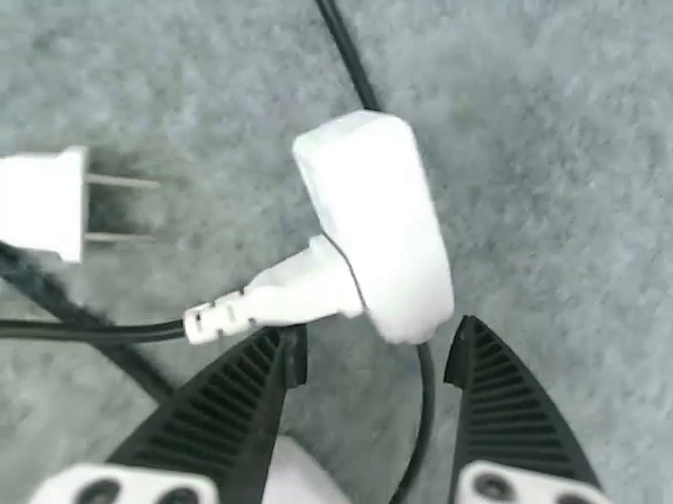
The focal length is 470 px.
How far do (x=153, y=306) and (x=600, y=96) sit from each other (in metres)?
0.140

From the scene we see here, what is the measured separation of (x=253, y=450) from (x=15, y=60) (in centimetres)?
9.4

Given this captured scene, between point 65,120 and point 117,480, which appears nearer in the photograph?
point 117,480

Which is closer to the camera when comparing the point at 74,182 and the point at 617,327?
the point at 74,182

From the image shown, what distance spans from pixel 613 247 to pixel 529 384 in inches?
3.21

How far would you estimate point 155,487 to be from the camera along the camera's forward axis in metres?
0.071

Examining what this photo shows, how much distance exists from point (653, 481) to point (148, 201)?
8.64 inches

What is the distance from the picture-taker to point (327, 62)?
0.382 ft

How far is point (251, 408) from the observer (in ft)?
0.309

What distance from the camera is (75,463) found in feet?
0.402

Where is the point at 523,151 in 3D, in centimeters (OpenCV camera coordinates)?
(5.1, -2.9, 13.8)

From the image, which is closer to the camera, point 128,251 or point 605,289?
point 128,251

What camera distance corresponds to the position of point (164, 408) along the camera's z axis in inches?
3.55

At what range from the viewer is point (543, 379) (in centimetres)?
16.2

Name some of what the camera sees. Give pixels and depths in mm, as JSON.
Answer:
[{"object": "white socket block", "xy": [373, 225], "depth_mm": 98}]

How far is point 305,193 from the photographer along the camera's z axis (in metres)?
0.123

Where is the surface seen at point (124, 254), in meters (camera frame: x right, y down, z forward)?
(-0.053, 0.001, 0.114)

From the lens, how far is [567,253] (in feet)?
0.498
